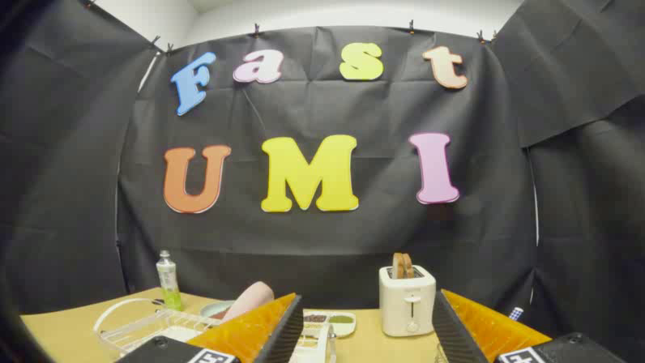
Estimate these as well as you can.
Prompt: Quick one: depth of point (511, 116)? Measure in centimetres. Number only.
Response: 88.3

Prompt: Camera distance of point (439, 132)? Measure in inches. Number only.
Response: 36.8

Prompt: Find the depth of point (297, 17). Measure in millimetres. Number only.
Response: 1163

